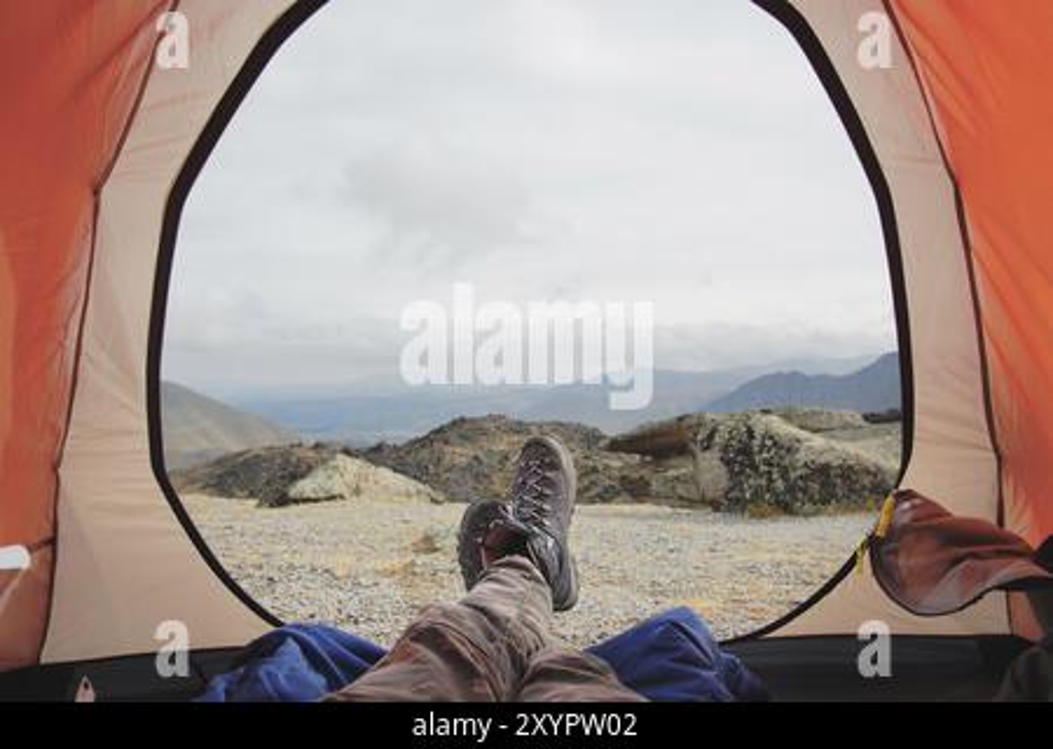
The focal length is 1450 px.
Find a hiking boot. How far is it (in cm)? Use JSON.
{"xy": [544, 516], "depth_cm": 242.1}
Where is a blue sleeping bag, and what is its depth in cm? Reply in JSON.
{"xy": [635, 661], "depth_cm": 209.5}
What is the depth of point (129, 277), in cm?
229.7
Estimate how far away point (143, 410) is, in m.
2.320
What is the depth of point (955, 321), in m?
2.310
